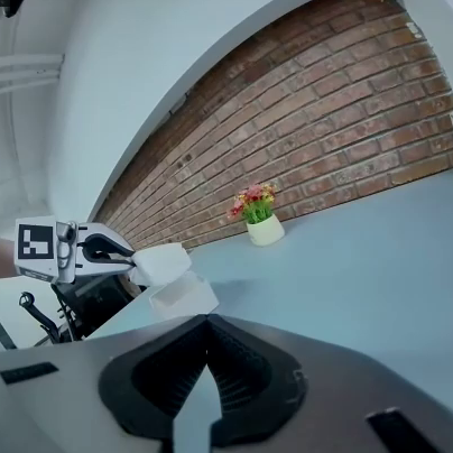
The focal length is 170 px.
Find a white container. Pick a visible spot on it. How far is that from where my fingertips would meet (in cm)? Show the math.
Where the fingertips would meet: pixel (197, 315), depth ≈ 10.7 cm
White container: pixel (186, 296), depth ≈ 32.0 cm
Forward = object depth - fingertip depth = 32.0 - 10.7 = 21.3 cm
Right of the fingertips ≈ -3.5 cm
Down from the fingertips ≈ 6.6 cm
Distance = √(forward² + right² + down²) = √(21.3² + (-3.5)² + 6.6²) = 22.6 cm
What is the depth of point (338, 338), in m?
0.153
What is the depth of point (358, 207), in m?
0.407
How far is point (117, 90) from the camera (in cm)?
65.9
